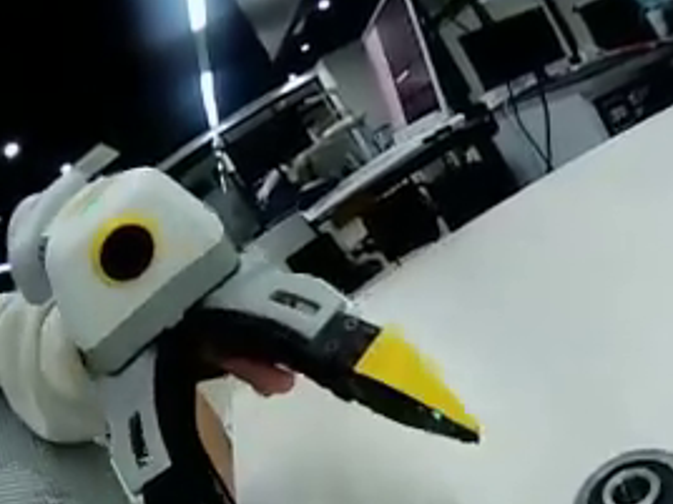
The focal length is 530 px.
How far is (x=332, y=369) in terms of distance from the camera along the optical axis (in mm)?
183

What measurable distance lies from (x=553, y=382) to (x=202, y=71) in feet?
14.11

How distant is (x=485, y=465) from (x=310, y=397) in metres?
0.23

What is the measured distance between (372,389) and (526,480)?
80mm

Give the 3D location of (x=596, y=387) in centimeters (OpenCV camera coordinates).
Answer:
(12.0, 6.0, 21.9)

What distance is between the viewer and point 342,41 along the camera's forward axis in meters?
4.43

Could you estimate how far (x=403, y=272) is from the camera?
60.7 cm

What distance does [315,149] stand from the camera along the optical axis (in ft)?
11.48

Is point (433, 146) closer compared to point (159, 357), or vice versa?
point (159, 357)

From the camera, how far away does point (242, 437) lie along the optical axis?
438 millimetres

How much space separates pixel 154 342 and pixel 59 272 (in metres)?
0.05

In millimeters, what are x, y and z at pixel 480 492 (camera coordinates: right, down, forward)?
(60, 101, 201)

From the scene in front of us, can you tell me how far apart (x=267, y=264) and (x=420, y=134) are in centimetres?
62.7

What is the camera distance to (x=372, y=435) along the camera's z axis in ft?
1.00

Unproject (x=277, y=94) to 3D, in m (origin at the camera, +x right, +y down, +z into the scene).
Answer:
(-0.536, -1.365, 4.425)

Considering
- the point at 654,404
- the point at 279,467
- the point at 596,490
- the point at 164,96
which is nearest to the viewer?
the point at 596,490

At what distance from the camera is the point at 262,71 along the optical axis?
14.379 ft

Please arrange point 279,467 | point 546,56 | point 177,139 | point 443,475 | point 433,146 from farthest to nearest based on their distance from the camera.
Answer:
point 177,139 → point 546,56 → point 433,146 → point 279,467 → point 443,475

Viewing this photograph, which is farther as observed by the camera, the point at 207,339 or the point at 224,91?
the point at 224,91

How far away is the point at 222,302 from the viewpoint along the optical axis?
0.22 meters

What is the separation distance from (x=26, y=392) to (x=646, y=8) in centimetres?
242.3

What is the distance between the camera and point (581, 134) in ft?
6.00

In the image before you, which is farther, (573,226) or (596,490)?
(573,226)
